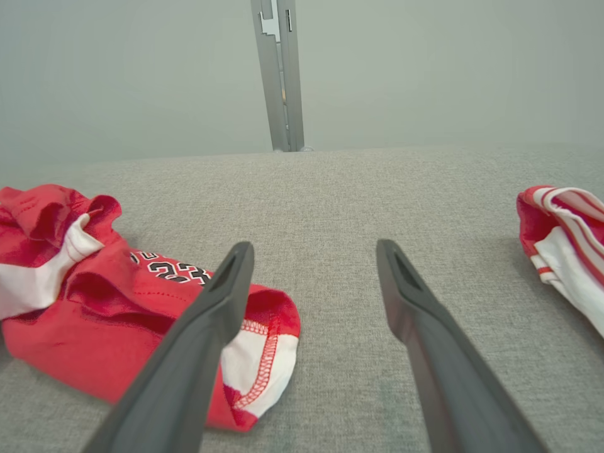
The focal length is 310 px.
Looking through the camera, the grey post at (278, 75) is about 0.618 m away.
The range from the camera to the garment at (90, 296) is 0.154 m.
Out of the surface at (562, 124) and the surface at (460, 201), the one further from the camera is the surface at (562, 124).
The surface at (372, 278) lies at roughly 0.200 m from the camera.
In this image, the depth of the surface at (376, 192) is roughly 0.282 m.
